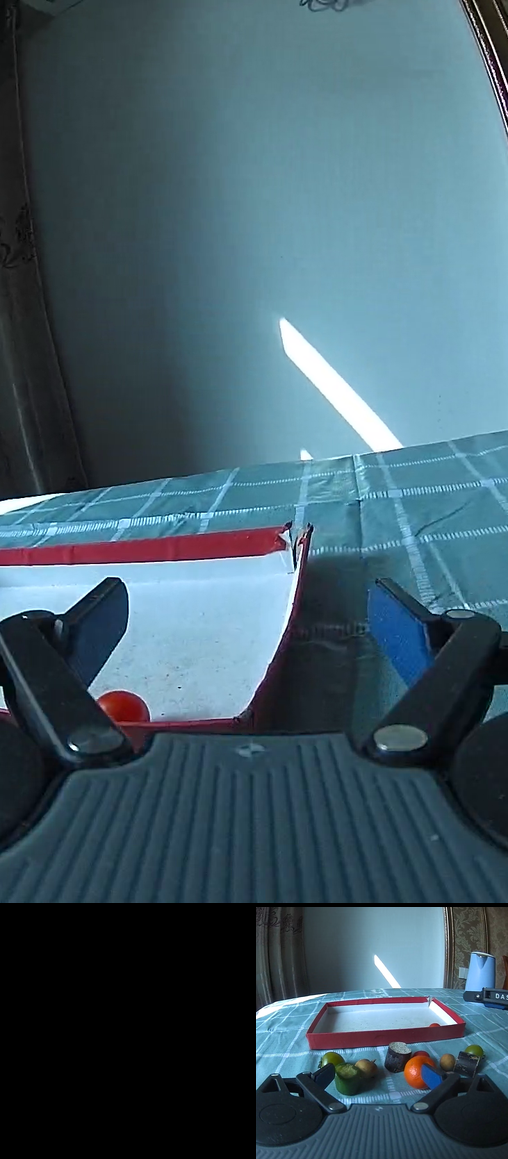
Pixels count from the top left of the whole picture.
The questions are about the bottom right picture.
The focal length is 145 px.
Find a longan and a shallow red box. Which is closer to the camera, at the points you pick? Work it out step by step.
Longan: pixel (366, 1068), depth: about 18.0 cm
Shallow red box: pixel (383, 1037), depth: about 24.7 cm
Comparison: 18.0 < 24.7
Answer: longan
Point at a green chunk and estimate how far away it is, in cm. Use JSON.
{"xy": [347, 1079], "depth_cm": 15.7}
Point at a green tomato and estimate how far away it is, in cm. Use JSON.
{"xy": [474, 1050], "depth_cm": 19.1}
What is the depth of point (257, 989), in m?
0.631
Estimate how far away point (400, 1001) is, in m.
0.421
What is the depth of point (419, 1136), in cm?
4.1
